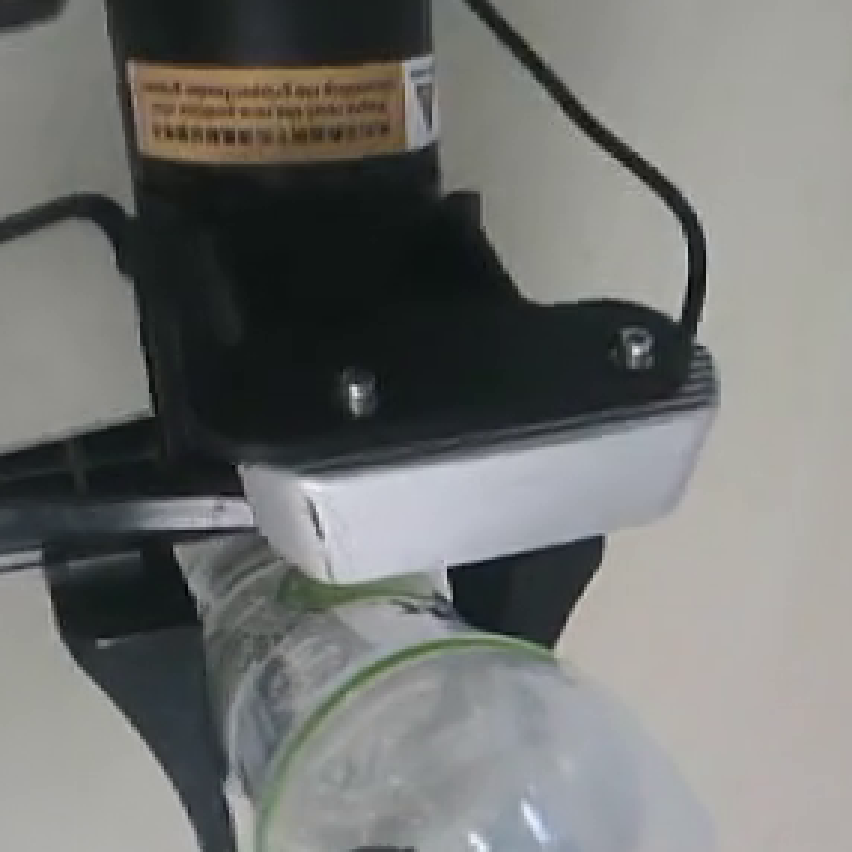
Query: I need the width of the label near column 195, row 114.
Result: The label near column 195, row 114 is roughly 1.5 cm across.
Query: How long is the label near column 195, row 114 please?
Result: Physically, the label near column 195, row 114 is about 5.1 cm in length.
